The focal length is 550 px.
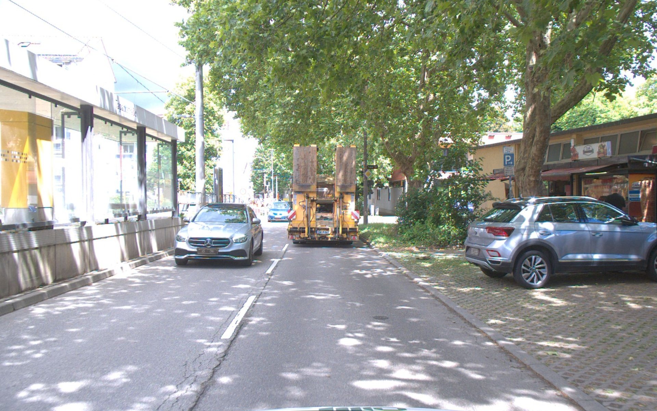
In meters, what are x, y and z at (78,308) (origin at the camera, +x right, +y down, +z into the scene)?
(-3.76, 1.49, 8.13)

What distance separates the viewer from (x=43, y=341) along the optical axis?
20.5 feet

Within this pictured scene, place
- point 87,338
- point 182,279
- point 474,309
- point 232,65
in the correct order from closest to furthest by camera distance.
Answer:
point 87,338
point 474,309
point 232,65
point 182,279

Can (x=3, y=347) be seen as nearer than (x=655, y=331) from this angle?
Yes

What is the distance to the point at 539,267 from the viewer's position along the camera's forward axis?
9.82 m

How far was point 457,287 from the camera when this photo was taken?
10.3 metres

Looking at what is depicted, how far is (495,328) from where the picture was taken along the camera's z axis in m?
7.01

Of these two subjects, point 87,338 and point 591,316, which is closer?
point 87,338

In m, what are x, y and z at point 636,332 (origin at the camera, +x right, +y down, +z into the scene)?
(3.59, 1.47, 6.54)

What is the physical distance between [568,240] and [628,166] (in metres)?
10.3

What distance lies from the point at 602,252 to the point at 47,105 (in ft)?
33.3

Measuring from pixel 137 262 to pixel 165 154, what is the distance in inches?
192

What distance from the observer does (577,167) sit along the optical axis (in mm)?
20286

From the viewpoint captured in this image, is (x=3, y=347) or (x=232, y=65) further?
(x=232, y=65)

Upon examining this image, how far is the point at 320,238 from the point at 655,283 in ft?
36.9

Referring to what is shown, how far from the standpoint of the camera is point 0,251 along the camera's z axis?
7923 mm

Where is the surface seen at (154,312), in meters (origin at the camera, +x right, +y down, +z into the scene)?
(-2.59, 1.51, 7.99)

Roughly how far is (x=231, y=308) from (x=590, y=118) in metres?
75.6

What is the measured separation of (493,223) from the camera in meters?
10.2

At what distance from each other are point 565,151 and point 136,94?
60.0 ft

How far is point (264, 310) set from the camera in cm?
821

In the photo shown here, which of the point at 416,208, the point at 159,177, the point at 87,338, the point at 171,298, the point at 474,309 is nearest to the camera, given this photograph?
the point at 87,338

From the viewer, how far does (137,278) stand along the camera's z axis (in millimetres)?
11309
